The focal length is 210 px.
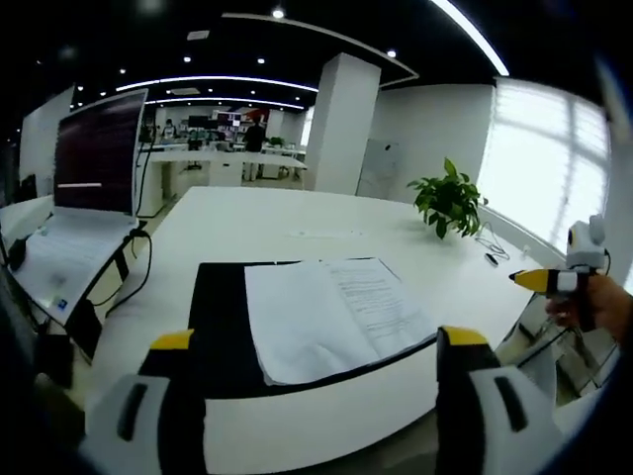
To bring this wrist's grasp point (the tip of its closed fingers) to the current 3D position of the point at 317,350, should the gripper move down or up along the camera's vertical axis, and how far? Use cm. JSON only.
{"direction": "down", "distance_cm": 11.7}

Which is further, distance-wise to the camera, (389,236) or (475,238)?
(475,238)

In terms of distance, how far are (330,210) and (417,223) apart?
52.3 centimetres

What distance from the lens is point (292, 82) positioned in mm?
4032

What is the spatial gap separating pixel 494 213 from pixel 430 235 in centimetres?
170.9

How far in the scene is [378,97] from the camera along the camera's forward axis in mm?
3621

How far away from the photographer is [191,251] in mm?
461

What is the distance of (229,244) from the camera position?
20.89 inches

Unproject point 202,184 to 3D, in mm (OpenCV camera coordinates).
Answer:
(-2313, -1043, 3578)

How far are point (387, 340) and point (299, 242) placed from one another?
38.4 cm

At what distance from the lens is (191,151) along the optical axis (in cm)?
249.2

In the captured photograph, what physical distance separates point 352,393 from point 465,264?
0.72 metres

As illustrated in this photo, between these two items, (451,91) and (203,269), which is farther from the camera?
(451,91)

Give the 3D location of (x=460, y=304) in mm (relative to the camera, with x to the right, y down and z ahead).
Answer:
(386, 183, 451)

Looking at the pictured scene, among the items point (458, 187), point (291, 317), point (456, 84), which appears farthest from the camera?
point (456, 84)

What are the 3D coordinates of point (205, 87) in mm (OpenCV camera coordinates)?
(-3405, -4479, 4331)

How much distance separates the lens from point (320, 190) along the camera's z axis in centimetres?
304.8

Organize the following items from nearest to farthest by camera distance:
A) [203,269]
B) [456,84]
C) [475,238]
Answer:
[203,269] → [475,238] → [456,84]

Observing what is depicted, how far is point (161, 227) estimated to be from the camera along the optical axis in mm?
537

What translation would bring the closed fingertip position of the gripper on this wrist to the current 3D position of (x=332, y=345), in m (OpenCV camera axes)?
(0.019, 0.115, 0.185)

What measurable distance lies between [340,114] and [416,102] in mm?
1473

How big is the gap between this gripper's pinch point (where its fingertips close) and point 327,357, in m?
0.20

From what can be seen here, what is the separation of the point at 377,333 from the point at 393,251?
1.295 ft

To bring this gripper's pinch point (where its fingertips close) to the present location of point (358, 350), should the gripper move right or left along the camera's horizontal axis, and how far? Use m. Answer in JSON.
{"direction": "right", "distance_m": 0.060}

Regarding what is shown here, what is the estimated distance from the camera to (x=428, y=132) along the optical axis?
259.1 centimetres

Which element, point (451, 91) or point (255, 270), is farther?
point (451, 91)

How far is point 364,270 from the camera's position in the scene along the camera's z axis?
0.52m
